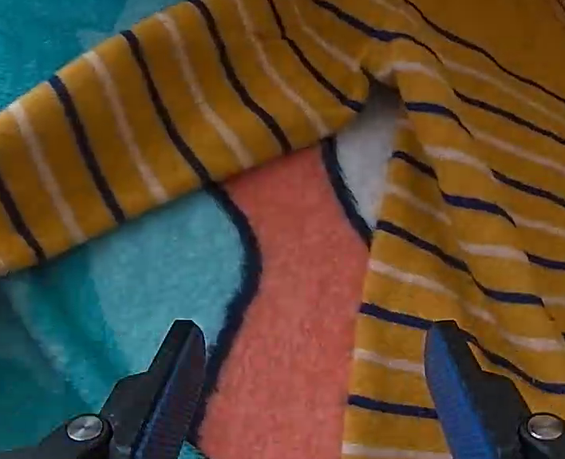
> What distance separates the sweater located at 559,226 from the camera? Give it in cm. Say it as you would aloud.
twenty-four centimetres
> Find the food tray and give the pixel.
not in frame
